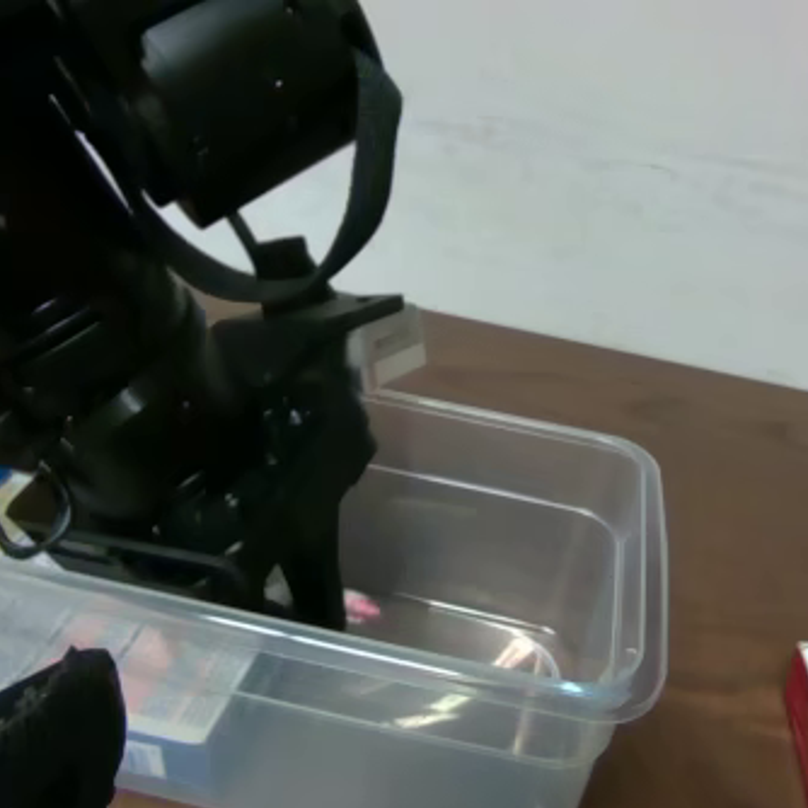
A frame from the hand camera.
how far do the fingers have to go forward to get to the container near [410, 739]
0.093 m
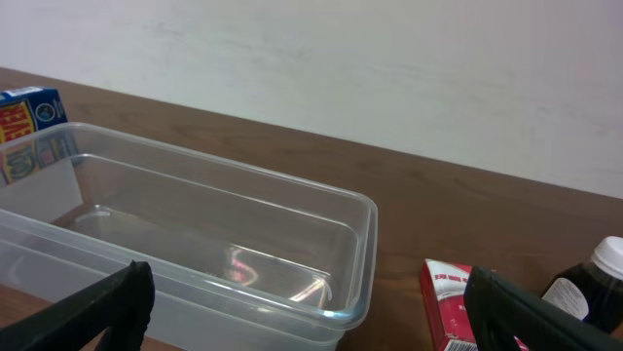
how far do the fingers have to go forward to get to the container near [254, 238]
0.211 m
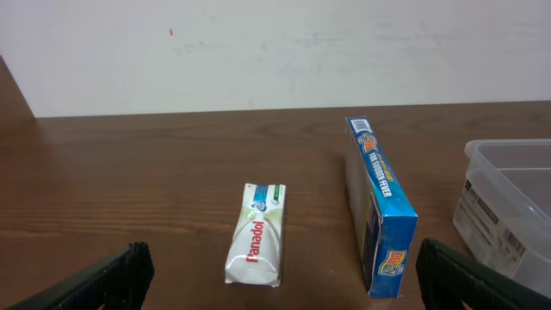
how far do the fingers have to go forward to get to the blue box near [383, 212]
0.089 m
